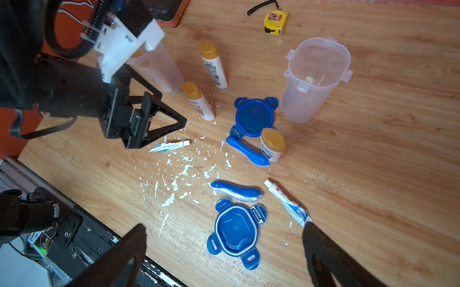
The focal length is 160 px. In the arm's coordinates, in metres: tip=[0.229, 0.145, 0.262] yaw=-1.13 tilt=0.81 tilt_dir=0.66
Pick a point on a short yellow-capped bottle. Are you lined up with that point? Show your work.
Short yellow-capped bottle: pixel (272, 145)
Where the gripper would land if lowered straight down: (253, 207)
Gap right in the picture ~ 0.040 m
Gap up in the picture ~ 0.086 m
Picture right, in the arm's axes = (cos(yaw), sin(yaw)) = (cos(-1.13), sin(-1.13)) = (0.427, -0.904)
Picture up, in the arm's axes = (-sin(yaw), cos(yaw)) = (0.904, 0.427)
Move = gap right * picture right + gap up * picture up = 0.040 * (0.427, -0.904) + 0.086 * (0.904, 0.427) = (0.095, 0.001) m
Target = tip + move = (0.229, 0.145) + (0.095, 0.001) = (0.324, 0.146) m
Length of the move = sqrt(0.095**2 + 0.001**2) = 0.095 m
Lined up (within 0.02 m)? 0.095 >= 0.02, so no
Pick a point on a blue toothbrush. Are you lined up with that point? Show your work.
Blue toothbrush: pixel (247, 150)
Where the gripper would land if lowered straight down: (253, 207)
Gap right in the picture ~ -0.006 m
Gap up in the picture ~ 0.108 m
Picture right, in the arm's axes = (cos(yaw), sin(yaw)) = (cos(-1.13), sin(-1.13)) = (0.427, -0.904)
Picture up, in the arm's axes = (-sin(yaw), cos(yaw)) = (0.904, 0.427)
Move = gap right * picture right + gap up * picture up = -0.006 * (0.427, -0.904) + 0.108 * (0.904, 0.427) = (0.095, 0.052) m
Target = tip + move = (0.229, 0.145) + (0.095, 0.052) = (0.324, 0.197) m
Length of the move = sqrt(0.095**2 + 0.052**2) = 0.108 m
Lined up (within 0.02 m)? 0.108 >= 0.02, so no
